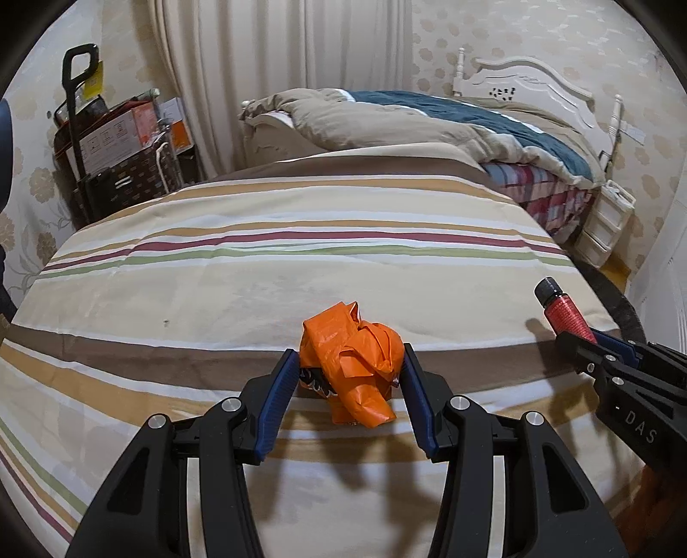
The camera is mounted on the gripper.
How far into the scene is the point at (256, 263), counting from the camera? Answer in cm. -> 20.7 centimetres.
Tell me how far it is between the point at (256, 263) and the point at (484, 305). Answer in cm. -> 18.2 centimetres.
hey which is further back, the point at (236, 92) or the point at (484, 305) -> The point at (236, 92).
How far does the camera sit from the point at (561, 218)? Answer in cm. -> 89.1 centimetres.
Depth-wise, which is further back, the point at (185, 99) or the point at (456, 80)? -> The point at (456, 80).
